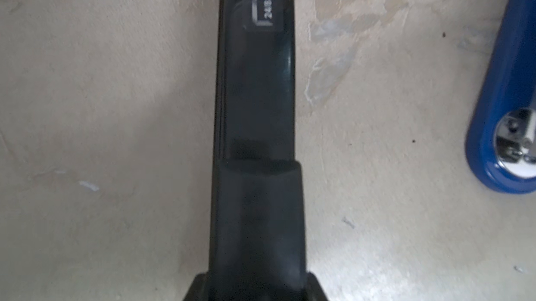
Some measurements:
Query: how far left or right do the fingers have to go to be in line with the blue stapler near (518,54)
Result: About 12.0 cm right, I think.
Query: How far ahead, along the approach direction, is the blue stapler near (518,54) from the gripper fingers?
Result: 6.4 cm in the pointing direction.
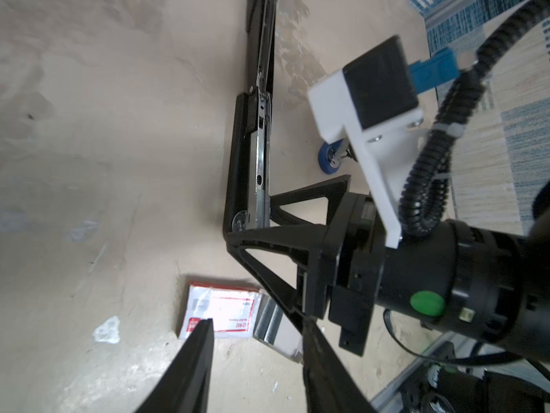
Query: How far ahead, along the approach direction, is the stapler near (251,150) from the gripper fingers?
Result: 15.1 cm in the pointing direction.
